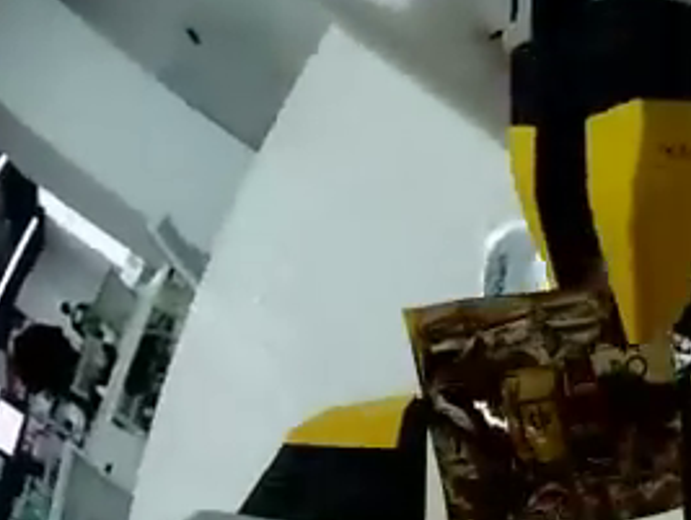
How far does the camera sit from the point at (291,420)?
Maybe 17.6 in.
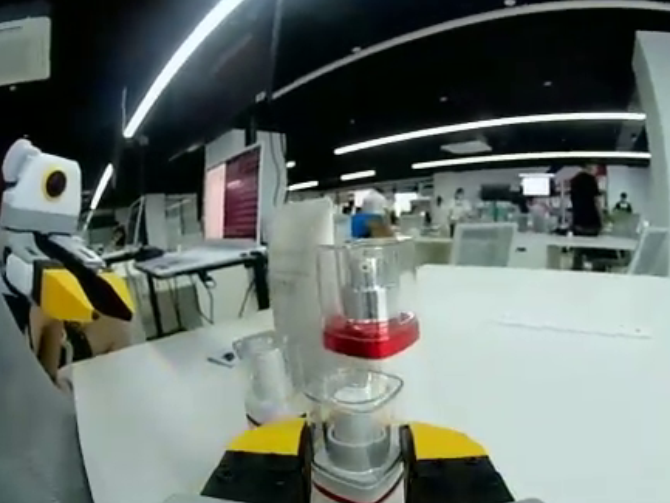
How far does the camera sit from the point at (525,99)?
Maybe 143.9 in.
